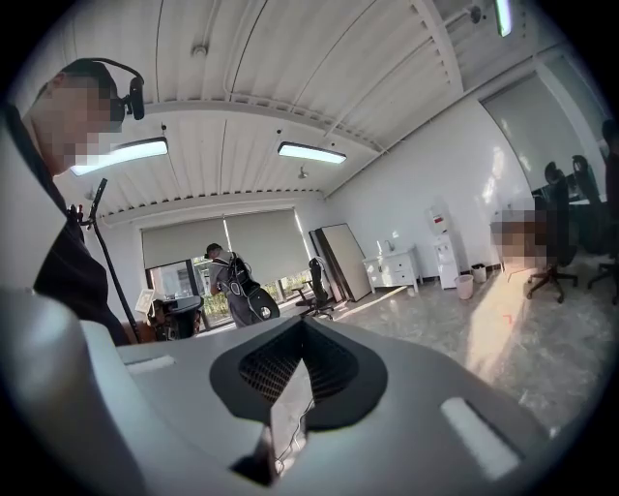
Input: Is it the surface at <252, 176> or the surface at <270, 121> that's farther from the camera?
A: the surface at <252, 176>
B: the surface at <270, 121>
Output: A: the surface at <252, 176>
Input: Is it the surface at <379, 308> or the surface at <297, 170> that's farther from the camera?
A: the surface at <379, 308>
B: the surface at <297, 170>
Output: B: the surface at <297, 170>
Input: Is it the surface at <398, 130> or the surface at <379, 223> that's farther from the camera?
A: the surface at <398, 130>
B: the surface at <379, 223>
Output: B: the surface at <379, 223>
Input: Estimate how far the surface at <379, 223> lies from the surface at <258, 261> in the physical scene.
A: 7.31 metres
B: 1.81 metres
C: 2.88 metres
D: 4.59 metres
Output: C: 2.88 metres
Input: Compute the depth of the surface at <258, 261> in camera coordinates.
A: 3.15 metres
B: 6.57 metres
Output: A: 3.15 metres
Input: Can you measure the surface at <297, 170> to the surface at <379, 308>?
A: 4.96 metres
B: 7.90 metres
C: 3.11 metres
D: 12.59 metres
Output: C: 3.11 metres
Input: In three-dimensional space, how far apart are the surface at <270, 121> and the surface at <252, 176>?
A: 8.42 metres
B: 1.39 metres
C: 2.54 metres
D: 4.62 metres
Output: B: 1.39 metres
